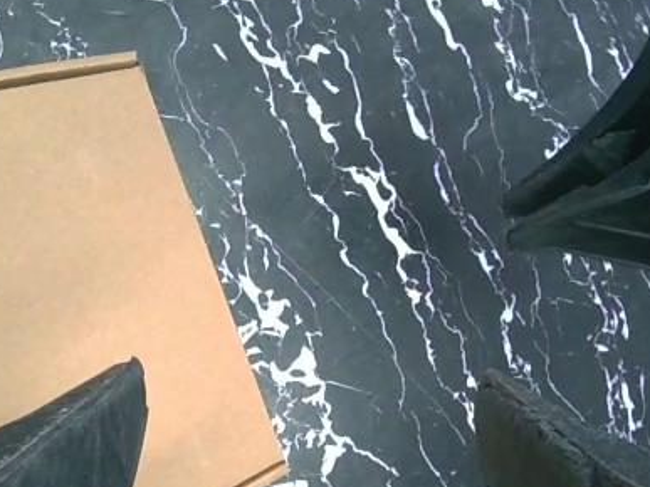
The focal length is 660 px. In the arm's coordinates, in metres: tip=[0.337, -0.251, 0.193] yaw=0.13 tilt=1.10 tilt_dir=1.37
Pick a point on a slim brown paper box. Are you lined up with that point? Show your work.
Slim brown paper box: pixel (7, 212)
Where the gripper would land if lowered vertically: (98, 387)
Gap right in the image ≈ -0.047 m
Gap up in the image ≈ 0.067 m
Image right, in the arm's axes = (cos(yaw), sin(yaw)) = (cos(0.13), sin(0.13)) = (0.992, 0.130)
Image up, in the arm's axes = (-sin(yaw), cos(yaw)) = (-0.130, 0.992)
Move = gap right * image right + gap up * image up = -0.047 * (0.992, 0.130) + 0.067 * (-0.130, 0.992) = (-0.055, 0.060) m
New position = tip + move = (0.337, -0.251) + (-0.055, 0.060) = (0.282, -0.191) m
Distance to move = sqrt((-0.055)^2 + 0.060^2) = 0.081 m
Lined up (within 0.02 m)? 0.081 >= 0.02, so no
